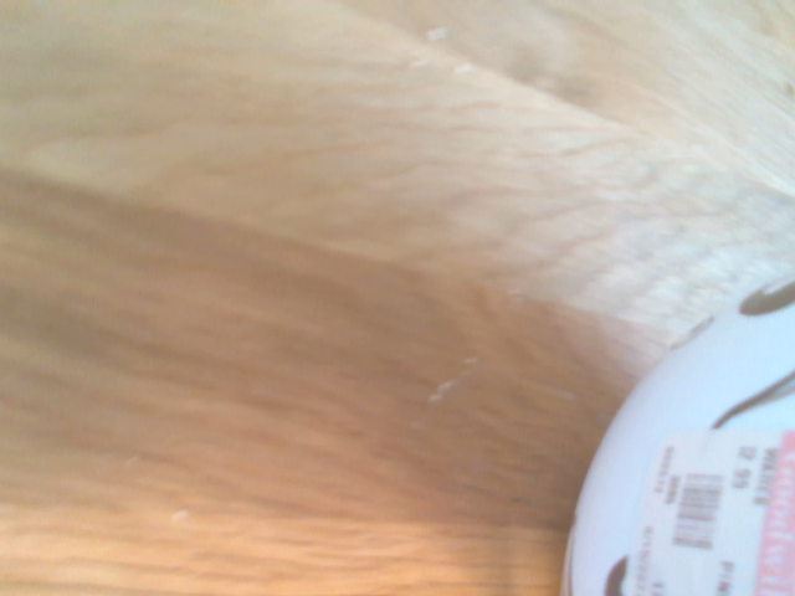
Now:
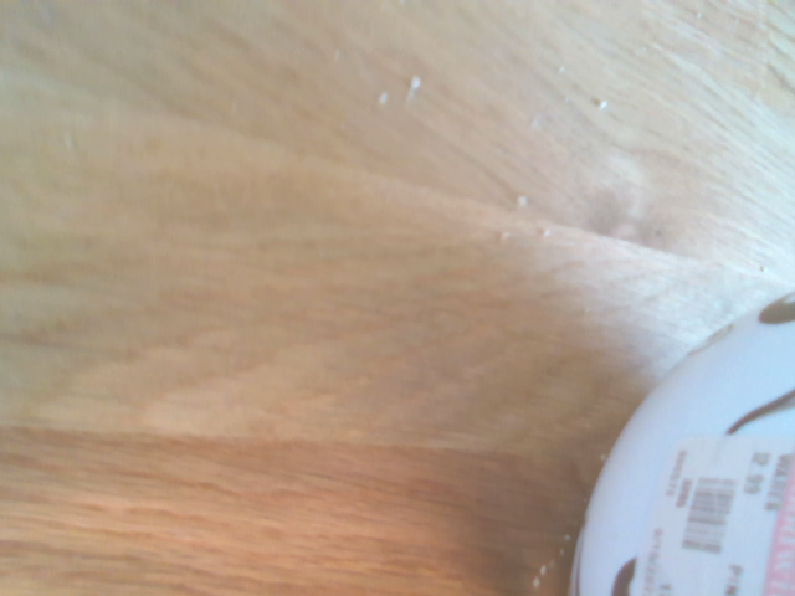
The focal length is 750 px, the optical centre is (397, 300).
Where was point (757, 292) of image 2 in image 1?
[686, 166]
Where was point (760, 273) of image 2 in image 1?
[690, 150]
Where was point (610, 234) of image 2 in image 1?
[529, 83]
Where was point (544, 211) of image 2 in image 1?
[459, 50]
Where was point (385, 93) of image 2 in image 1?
out of view
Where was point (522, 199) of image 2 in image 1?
[438, 31]
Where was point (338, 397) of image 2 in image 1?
[237, 180]
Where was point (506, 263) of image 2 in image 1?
[417, 90]
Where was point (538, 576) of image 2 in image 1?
[442, 388]
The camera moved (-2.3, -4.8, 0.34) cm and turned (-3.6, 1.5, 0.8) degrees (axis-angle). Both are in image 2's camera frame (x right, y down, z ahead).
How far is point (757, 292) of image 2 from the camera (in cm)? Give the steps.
Same point in image 1: (686, 166)
Lens distortion: small
With the camera's turn undone = (686, 166) rotated by (3.6, -1.5, -0.8) degrees = (665, 114)
Shift in y = 114 - 292 = -178 px
Pixels from centre = 114 - 300 = -186 px
Depth = (focal length * move down - pixels from centre * move ahead) / shift = (750 * (-4.8) - (-186) * 0.34) / (-178) = (-3600 - (-63.24)) / (-178) = -3536.76 / (-178) = 19.9 cm
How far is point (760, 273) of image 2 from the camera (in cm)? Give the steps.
Same point in image 1: (690, 150)
Lens distortion: small
With the camera's turn undone = (690, 150) rotated by (3.6, -1.5, -0.8) degrees = (669, 98)
Shift in y = 98 - 273 = -175 px
Pixels from centre = 98 - 300 = -202 px
Depth = (focal length * move down - pixels from centre * move ahead) / shift = (750 * (-4.8) - (-202) * 0.34) / (-175) = (-3600 - (-68.68)) / (-175) = -3531.32 / (-175) = 20.2 cm
